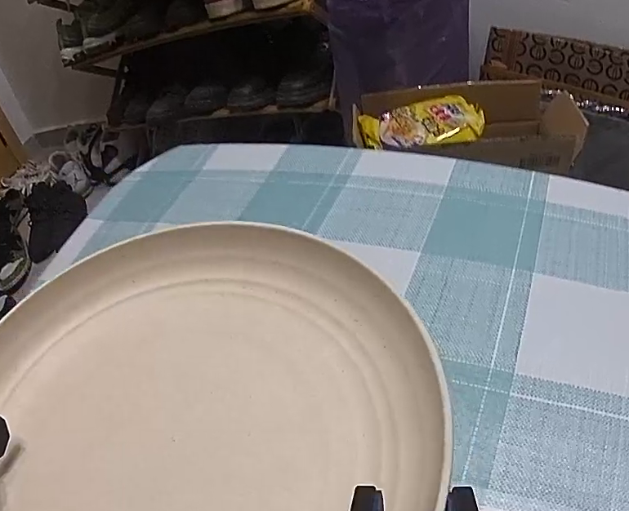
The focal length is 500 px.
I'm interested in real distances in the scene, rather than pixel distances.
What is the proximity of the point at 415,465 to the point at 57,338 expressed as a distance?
6.44 inches

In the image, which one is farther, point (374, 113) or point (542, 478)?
point (374, 113)

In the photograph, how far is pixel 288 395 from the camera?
0.17 meters

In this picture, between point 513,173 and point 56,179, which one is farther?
point 56,179

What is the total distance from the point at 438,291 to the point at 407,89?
0.57m

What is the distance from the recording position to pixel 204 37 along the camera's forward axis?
1.09m

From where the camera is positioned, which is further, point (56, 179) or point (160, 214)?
point (56, 179)

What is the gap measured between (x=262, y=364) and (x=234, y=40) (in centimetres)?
105.2

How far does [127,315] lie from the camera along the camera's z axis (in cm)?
20.8

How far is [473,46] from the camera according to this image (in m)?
0.98

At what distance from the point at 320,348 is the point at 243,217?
233 mm

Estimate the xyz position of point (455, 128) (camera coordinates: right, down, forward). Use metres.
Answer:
(0.192, -0.189, 0.690)

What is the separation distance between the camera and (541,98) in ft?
2.61

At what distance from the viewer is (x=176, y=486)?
149 millimetres

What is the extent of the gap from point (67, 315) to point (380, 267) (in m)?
0.19

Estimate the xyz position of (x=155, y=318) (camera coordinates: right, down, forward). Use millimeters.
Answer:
(-68, 24, 205)

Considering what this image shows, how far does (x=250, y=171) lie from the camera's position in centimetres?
43.9

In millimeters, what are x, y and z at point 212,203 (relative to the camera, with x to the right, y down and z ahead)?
(-86, -46, 418)

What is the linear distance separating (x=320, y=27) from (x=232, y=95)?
229 mm

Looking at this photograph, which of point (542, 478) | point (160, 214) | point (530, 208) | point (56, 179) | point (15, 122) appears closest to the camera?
point (542, 478)

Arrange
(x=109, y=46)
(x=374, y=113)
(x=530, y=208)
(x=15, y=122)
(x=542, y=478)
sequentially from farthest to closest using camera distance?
(x=15, y=122), (x=109, y=46), (x=374, y=113), (x=530, y=208), (x=542, y=478)

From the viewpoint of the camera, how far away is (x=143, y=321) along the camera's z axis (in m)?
0.20

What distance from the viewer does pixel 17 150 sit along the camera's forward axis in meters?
1.80
